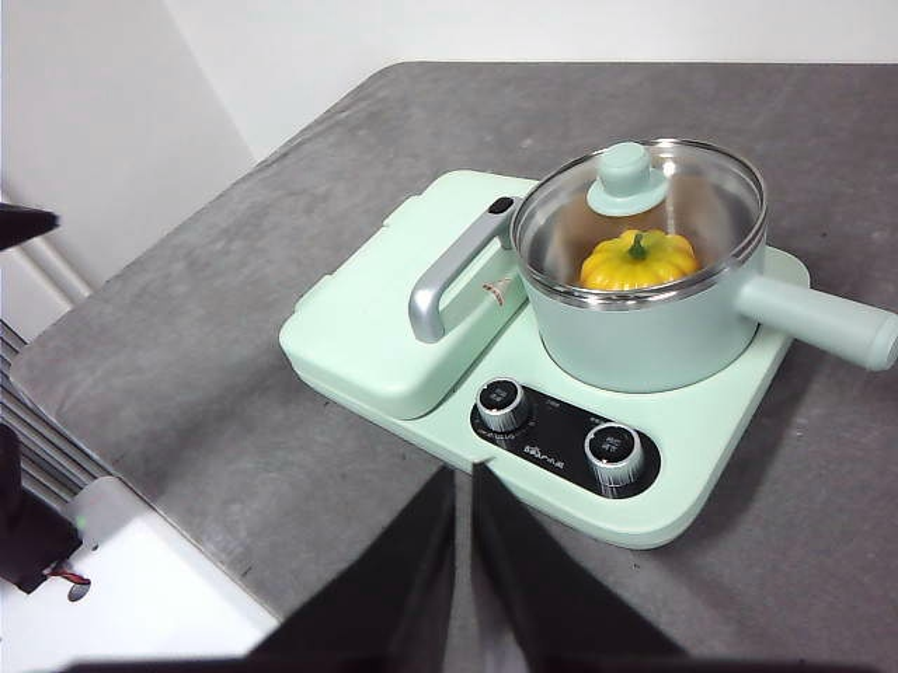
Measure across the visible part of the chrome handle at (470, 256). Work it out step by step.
True span ≈ 13.1 cm
Edge pixels: (413, 330), (515, 198)
Span in the image = √((515 − 413)² + (330 − 198)²) = 167 px
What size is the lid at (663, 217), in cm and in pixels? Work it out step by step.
True span ≈ 15.1 cm
Edge pixels: (518, 249), (764, 195)
Span in the image = √((764 − 518)² + (249 − 195)²) = 252 px
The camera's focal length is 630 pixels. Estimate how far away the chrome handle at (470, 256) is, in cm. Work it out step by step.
Distance from the camera = focal length × true span / span in the image = 630 × 13.1 / 167 = 49.4 cm
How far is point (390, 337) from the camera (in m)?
0.478
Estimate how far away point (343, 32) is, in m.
1.143
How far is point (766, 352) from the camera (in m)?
0.409
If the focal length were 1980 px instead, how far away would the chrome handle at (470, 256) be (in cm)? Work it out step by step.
Distance from the camera = focal length × true span / span in the image = 1980 × 13.1 / 167 = 155.3 cm
